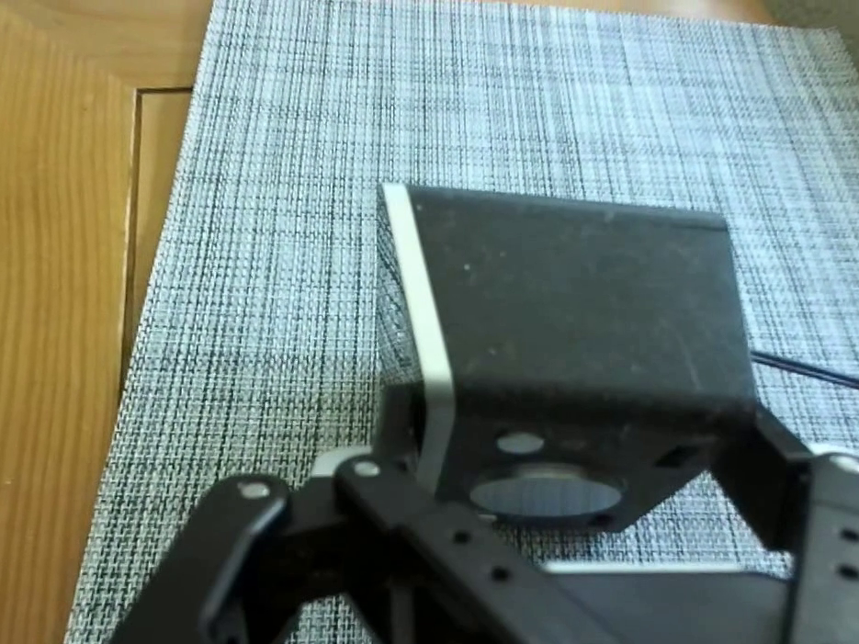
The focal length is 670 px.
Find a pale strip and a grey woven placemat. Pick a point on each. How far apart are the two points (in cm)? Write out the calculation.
Pale strip: at (423, 304), depth ≈ 14.1 cm
Grey woven placemat: at (277, 230), depth ≈ 26.6 cm
Difference across the image ≈ 7.0 cm
Depth difference = 26.6 - 14.1 = 12.5 cm
Distance = sqrt(difference across the image^2 + depth difference^2) = sqrt(7.0^2 + 12.5^2) = 14.3 cm
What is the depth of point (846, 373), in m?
0.261
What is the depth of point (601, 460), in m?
0.151
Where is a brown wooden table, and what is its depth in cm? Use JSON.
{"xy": [29, 321], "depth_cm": 23.5}
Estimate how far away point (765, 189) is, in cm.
30.7
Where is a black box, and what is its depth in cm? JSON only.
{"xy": [581, 321], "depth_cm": 14.4}
